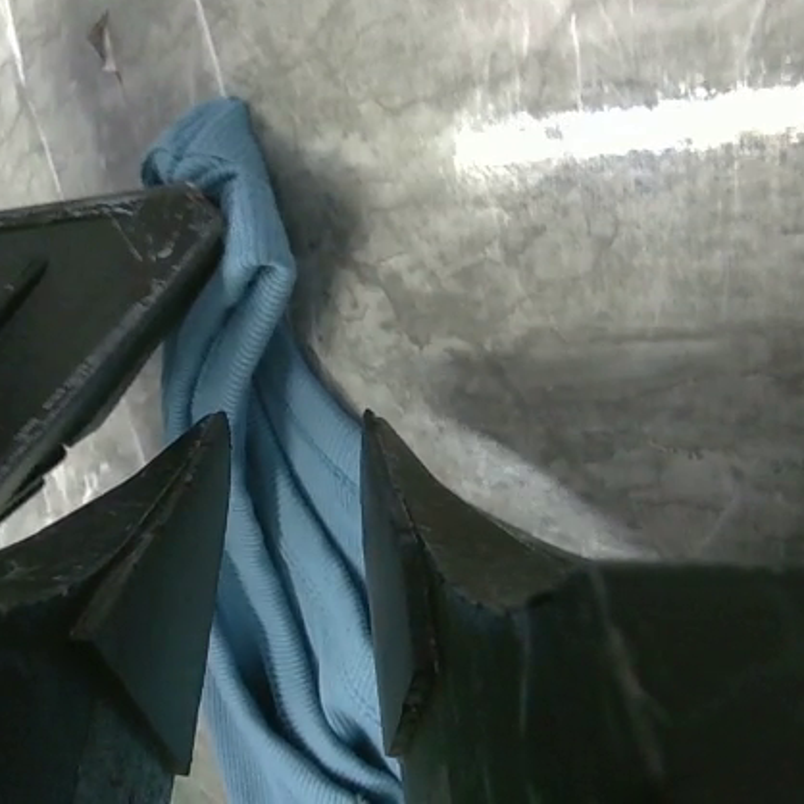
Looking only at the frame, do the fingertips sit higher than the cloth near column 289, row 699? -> yes
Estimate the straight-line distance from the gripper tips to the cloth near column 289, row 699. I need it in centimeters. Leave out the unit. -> 9.5
